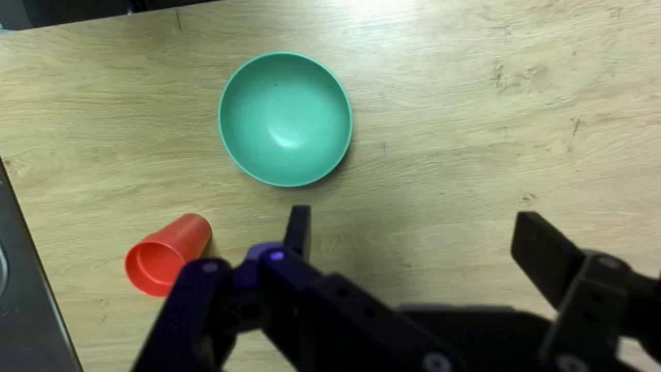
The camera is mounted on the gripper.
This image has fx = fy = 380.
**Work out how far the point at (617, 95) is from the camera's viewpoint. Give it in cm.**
46.4 centimeters

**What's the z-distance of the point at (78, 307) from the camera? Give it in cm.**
59.3 centimeters

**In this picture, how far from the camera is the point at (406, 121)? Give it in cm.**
48.3 centimeters

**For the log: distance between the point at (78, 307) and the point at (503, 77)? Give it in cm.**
69.8 centimeters

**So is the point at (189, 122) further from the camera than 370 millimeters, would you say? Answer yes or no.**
yes

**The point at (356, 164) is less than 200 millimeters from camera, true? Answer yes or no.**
no

